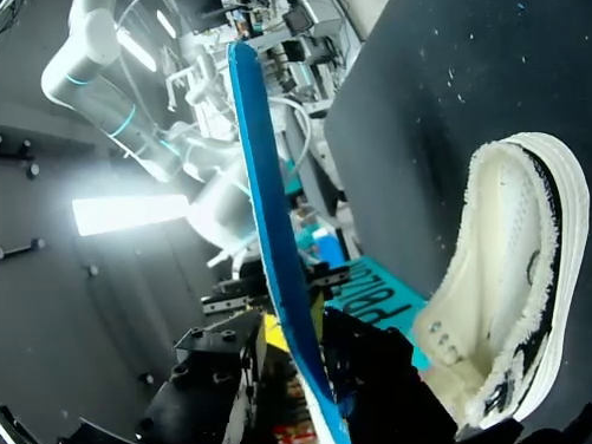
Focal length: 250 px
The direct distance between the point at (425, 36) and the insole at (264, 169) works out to 19.3 centimeters.
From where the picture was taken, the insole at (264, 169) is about 8.7 centimeters away.
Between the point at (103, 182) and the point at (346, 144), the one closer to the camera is the point at (346, 144).
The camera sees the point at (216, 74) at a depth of 149.1 centimeters.
